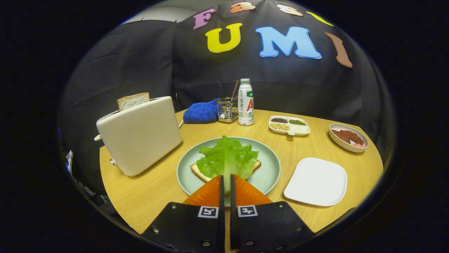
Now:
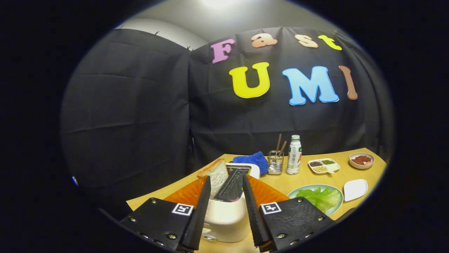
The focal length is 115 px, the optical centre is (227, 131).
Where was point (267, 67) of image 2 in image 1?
[240, 27]
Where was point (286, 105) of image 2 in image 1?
[256, 57]
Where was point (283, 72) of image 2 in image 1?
[256, 30]
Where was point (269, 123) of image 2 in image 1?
[237, 75]
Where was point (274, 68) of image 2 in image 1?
[248, 27]
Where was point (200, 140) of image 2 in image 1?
[180, 95]
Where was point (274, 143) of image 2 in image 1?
hidden
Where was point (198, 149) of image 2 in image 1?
[179, 102]
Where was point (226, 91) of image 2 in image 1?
[202, 49]
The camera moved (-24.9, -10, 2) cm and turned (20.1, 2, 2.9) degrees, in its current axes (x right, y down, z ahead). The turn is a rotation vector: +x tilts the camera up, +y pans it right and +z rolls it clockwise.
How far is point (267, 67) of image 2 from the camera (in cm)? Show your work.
In image 1: (240, 27)
Lens distortion: too large to triangulate
Estimated depth ≈ 66.8 cm
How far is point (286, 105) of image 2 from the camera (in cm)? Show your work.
In image 1: (256, 57)
Lens distortion: too large to triangulate
Estimated depth ≈ 64.9 cm
